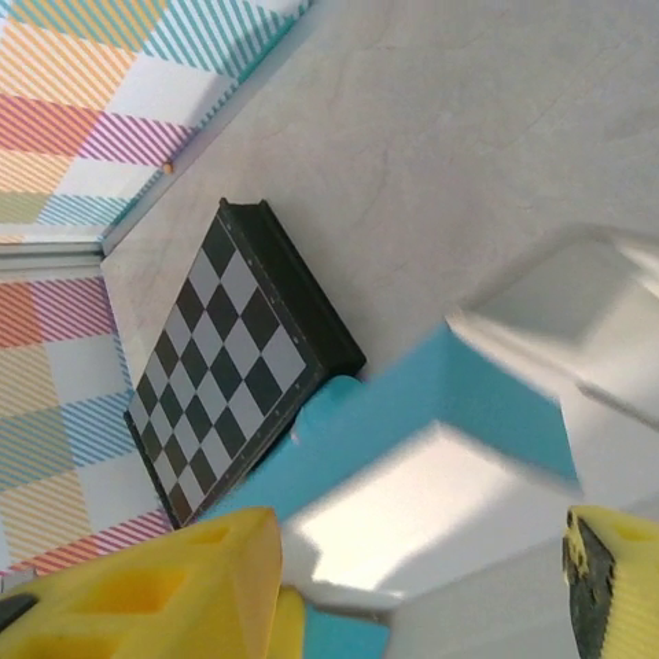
How far must the arm move sideways so the gripper is aligned with the checkerboard located at (239,357)? A rough figure will do. left by 0.15 meters
I need the approach-axis distance from the fingertips to the checkerboard located at (239,357). A rough figure will do. 0.34 meters
